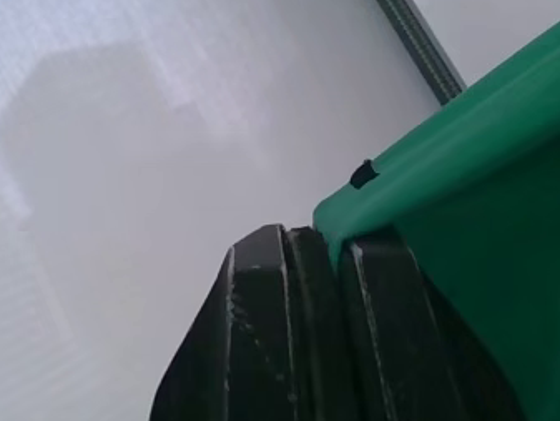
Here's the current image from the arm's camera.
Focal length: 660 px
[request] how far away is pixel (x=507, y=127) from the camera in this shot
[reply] 3.1 inches
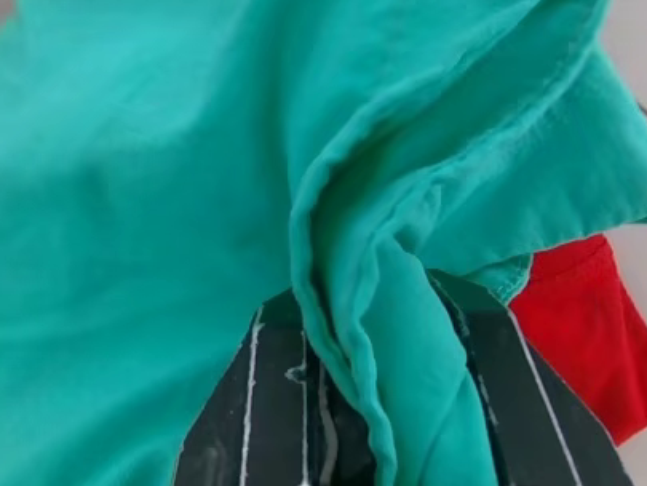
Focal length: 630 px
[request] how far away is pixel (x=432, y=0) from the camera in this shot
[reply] 3.2 inches
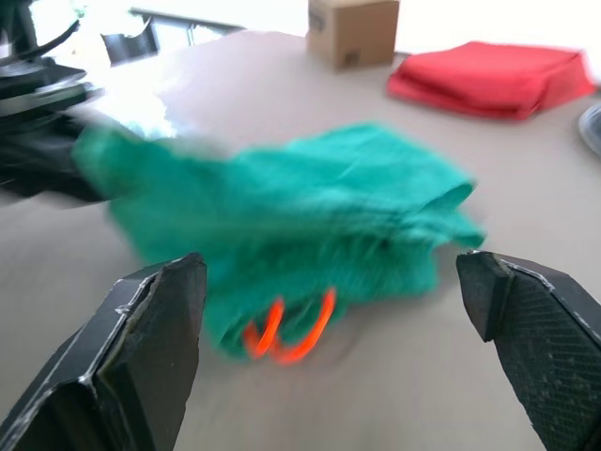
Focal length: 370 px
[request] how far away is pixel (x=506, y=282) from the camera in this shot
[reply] 3.1 inches
